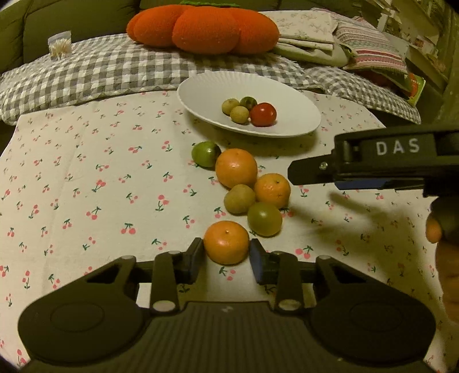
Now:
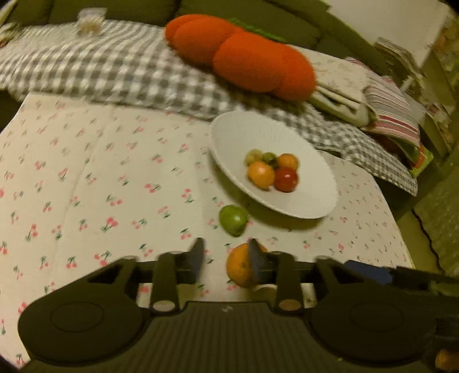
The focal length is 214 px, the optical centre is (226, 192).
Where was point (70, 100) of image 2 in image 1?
[57, 109]
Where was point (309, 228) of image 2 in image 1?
[300, 154]
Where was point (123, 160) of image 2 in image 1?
[107, 137]
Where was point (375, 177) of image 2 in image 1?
[369, 108]
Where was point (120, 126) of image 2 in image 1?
[103, 114]
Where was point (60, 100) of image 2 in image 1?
[48, 112]
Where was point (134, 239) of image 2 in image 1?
[121, 191]
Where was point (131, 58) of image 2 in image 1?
[101, 60]
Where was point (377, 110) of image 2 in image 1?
[353, 47]
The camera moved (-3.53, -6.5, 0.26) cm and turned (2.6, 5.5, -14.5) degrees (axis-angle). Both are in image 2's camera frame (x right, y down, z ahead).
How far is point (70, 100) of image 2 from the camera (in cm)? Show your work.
Same point in image 1: (57, 109)
Lens distortion: too large to triangulate
Depth ≈ 25.6 cm
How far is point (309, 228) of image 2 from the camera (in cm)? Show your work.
Same point in image 1: (300, 154)
Lens distortion: too large to triangulate
Depth ≈ 27.8 cm
